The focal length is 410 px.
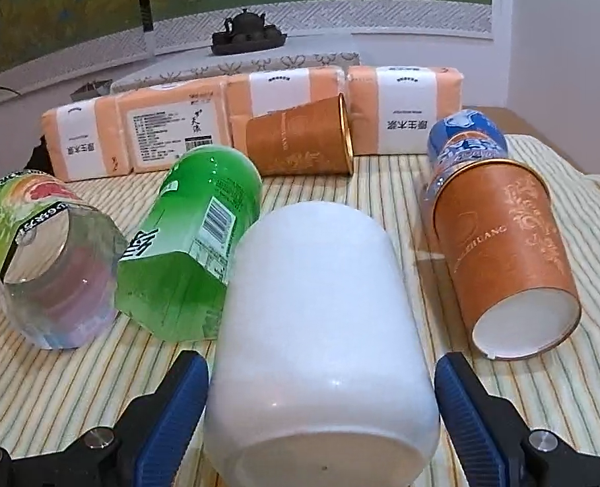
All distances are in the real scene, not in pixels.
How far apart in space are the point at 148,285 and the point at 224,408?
10.0 centimetres

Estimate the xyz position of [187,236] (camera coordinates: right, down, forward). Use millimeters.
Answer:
(-52, -3, 184)

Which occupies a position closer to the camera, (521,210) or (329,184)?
(521,210)

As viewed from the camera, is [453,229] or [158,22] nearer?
[453,229]

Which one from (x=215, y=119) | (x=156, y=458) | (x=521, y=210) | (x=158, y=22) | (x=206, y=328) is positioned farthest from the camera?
(x=158, y=22)

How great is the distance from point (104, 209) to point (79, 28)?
70.46 inches

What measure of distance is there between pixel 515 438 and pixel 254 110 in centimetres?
36.3

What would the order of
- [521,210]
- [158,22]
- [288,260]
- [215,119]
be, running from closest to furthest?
[288,260]
[521,210]
[215,119]
[158,22]

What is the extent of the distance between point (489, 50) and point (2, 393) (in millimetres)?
1927

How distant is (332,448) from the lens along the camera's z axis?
0.303 ft

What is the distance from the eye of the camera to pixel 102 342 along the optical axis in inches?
8.20

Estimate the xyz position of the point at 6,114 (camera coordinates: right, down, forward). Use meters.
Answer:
(-1.673, -0.734, 1.786)

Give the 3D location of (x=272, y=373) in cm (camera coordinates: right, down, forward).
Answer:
(-0.7, 3.2, 9.7)

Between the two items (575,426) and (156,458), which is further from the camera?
(575,426)

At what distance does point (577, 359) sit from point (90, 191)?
0.44m

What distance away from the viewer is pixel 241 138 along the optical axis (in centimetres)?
39.3

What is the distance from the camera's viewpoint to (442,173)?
0.744ft

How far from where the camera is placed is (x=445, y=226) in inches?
8.07

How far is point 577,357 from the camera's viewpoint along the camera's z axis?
0.17m

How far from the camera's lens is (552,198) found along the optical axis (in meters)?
0.30

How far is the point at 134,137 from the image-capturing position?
15.48 inches

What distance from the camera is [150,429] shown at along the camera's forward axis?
80 mm

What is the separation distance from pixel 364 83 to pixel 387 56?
144.5 centimetres
